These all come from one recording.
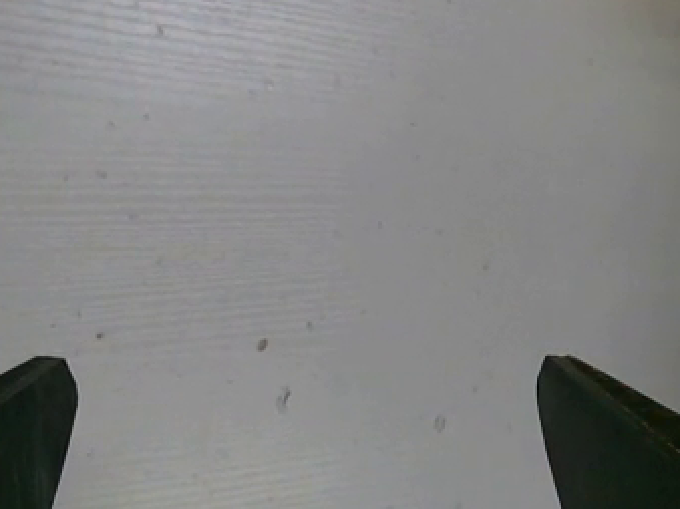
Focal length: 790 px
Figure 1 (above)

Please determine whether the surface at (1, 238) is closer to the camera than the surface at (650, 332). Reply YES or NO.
YES.
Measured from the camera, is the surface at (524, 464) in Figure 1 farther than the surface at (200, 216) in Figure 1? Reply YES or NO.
YES.
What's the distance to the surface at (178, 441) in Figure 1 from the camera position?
12.8 inches.
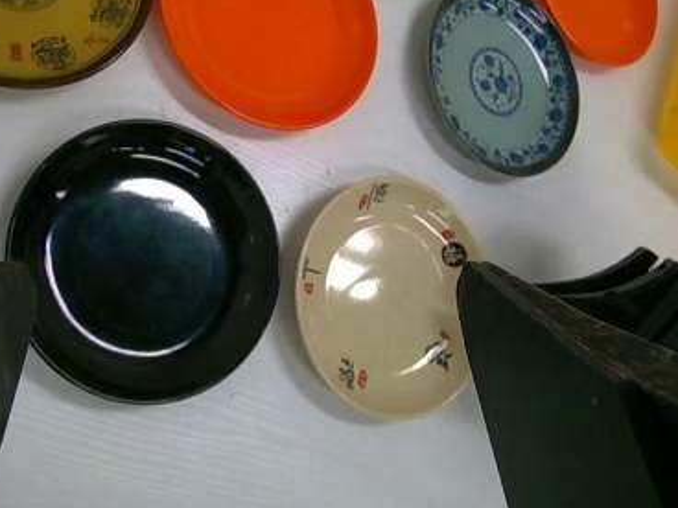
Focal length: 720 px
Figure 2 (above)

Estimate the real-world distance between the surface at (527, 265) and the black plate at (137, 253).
11.6 inches.
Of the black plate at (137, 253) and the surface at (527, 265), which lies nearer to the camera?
The black plate at (137, 253).
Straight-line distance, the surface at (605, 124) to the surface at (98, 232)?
17.0 inches.
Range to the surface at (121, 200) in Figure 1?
12.2 inches.
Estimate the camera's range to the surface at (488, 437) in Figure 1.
16.3 inches.
